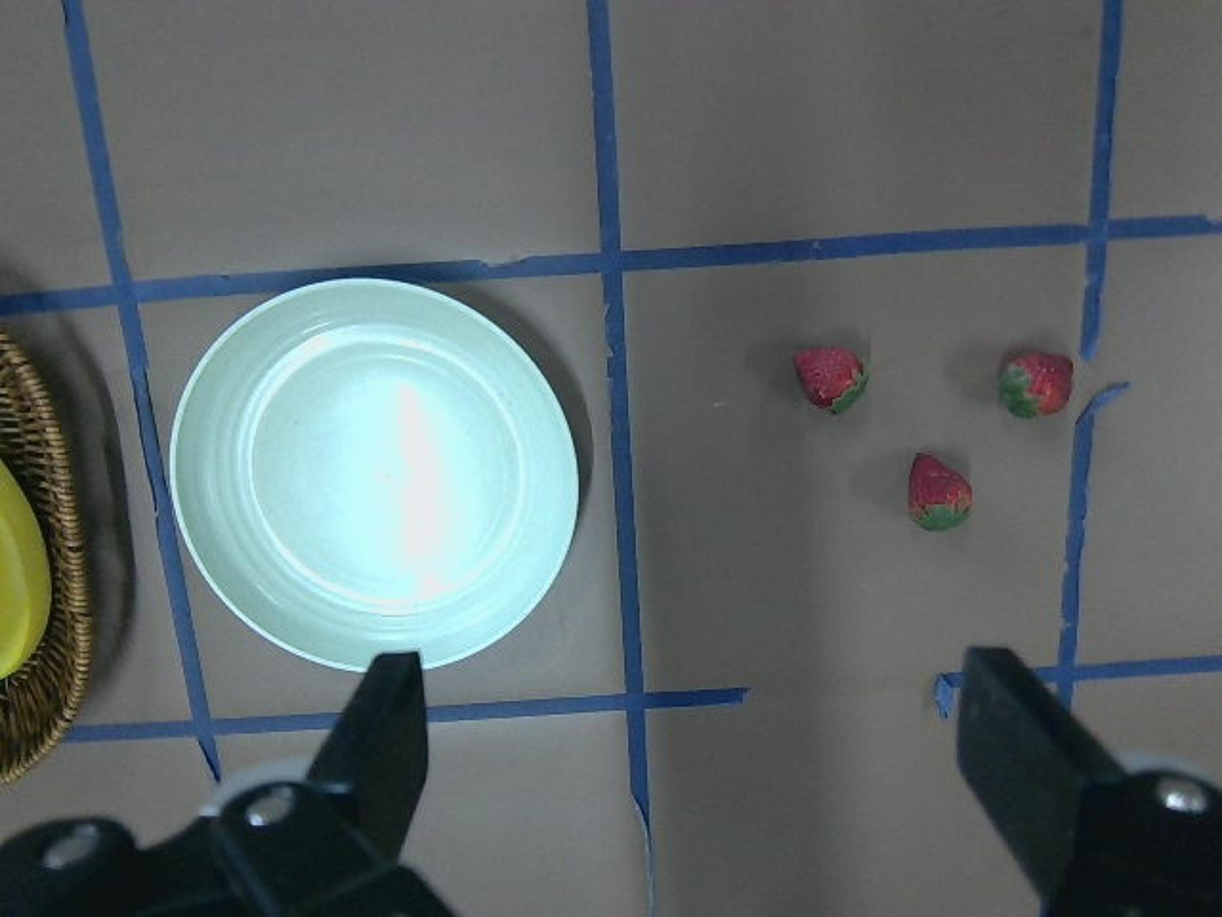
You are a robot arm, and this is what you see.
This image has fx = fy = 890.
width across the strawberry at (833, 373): 3.0 cm
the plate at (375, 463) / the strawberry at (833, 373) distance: 23.1 cm
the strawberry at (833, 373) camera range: 42.8 cm
